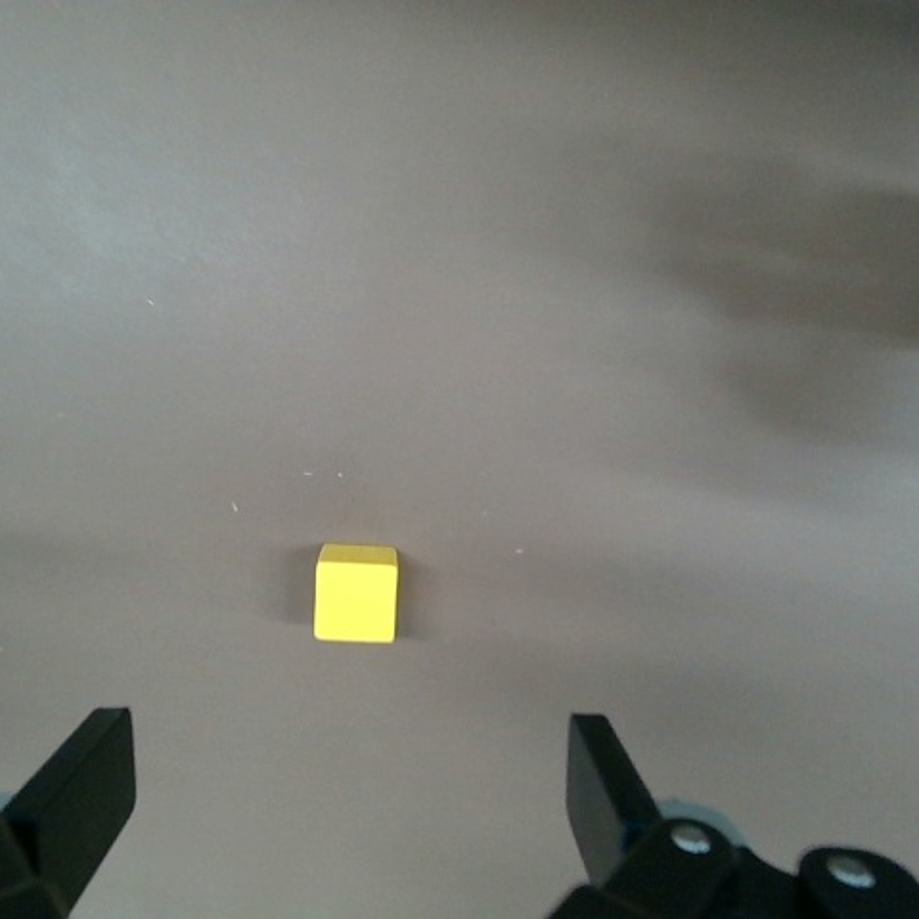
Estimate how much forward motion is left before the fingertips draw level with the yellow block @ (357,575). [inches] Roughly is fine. ~11 inches
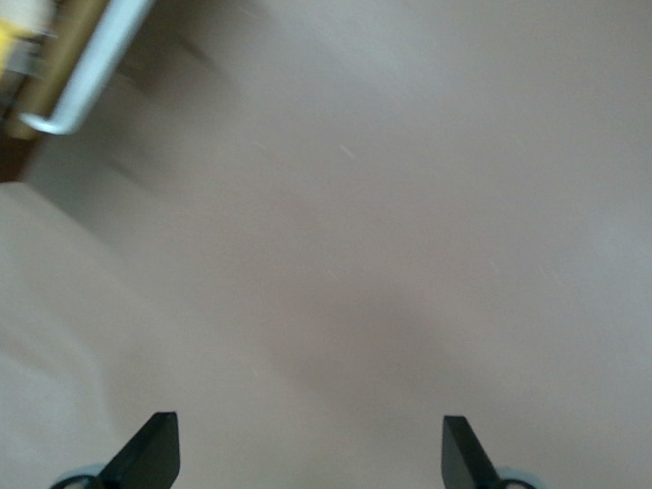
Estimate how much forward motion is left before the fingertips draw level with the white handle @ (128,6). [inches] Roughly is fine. ~10 inches
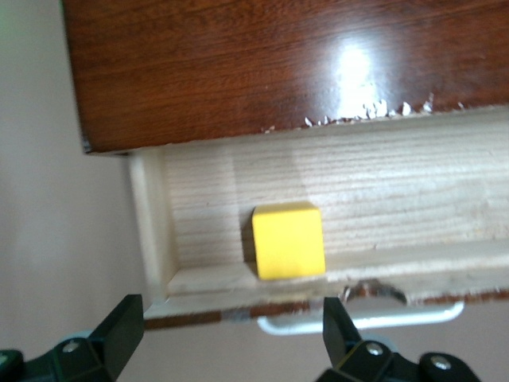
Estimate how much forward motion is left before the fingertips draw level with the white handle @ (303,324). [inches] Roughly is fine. ~4 inches
